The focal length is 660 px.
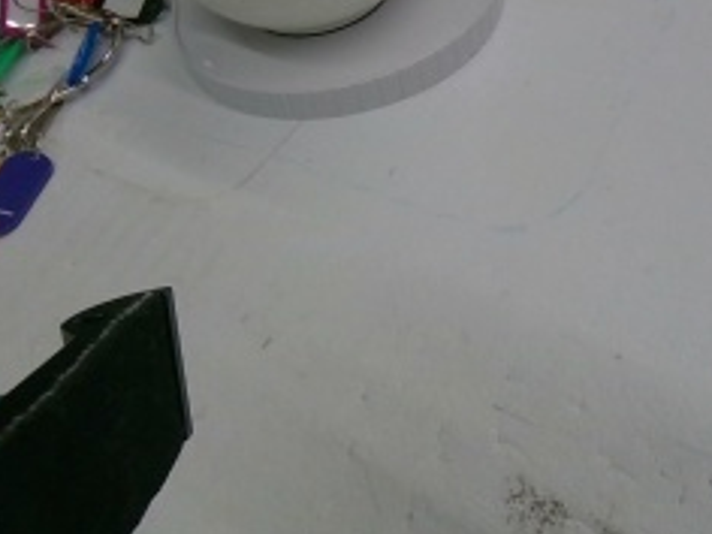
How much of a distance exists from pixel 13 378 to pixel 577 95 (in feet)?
0.816

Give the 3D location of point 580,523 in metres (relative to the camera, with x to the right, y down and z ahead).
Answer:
(0.064, 0.073, 0.178)

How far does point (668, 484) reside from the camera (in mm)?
179

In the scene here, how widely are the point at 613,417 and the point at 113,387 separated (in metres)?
0.161

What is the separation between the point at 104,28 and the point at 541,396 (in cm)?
30.4

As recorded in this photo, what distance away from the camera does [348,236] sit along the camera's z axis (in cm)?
25.6

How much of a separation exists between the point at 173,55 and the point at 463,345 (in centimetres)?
22.8

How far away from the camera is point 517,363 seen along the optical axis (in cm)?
21.0

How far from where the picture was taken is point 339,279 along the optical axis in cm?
24.5

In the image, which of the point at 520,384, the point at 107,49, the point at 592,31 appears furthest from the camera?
the point at 107,49

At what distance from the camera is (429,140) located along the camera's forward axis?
278 mm

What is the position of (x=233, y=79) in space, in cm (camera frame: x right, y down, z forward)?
(-5.4, -8.5, 30.7)

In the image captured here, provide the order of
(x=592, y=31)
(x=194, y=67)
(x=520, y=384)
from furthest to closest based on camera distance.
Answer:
(x=194, y=67)
(x=592, y=31)
(x=520, y=384)

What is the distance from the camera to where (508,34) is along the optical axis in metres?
0.307

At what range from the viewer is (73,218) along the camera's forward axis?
29.4 centimetres

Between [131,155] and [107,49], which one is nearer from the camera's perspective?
[131,155]

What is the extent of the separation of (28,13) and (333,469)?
1.037 ft

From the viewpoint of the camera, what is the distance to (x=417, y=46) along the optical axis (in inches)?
11.54

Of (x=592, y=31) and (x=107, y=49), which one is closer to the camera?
(x=592, y=31)

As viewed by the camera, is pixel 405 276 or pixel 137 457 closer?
pixel 137 457

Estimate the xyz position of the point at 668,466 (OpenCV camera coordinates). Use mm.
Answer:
(91, 58, 181)

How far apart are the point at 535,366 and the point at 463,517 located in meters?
0.053

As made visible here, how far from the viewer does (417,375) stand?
0.216 meters
